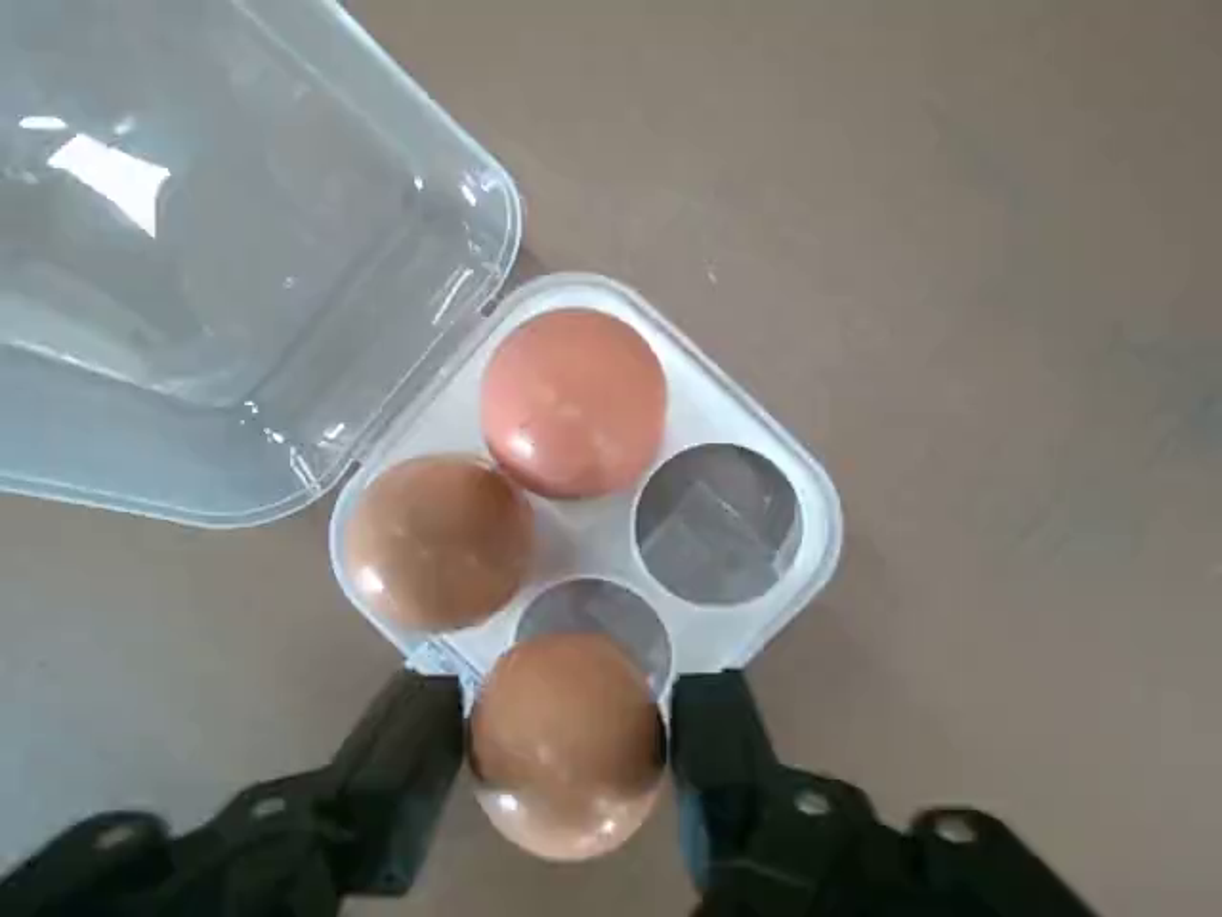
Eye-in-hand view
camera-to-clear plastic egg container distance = 209 millimetres
